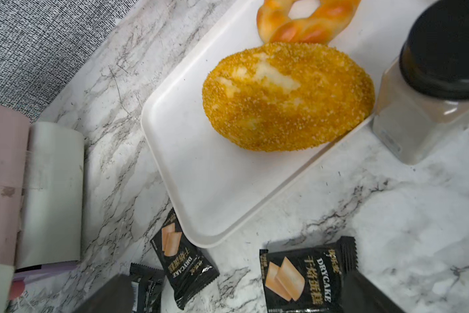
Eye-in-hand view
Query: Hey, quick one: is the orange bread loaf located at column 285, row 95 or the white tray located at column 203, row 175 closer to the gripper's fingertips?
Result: orange bread loaf
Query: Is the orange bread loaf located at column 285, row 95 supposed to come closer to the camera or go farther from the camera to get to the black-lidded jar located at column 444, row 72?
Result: closer
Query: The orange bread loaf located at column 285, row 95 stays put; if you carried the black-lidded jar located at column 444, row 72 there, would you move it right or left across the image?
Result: left
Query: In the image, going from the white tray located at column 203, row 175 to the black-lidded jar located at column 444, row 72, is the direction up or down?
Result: up
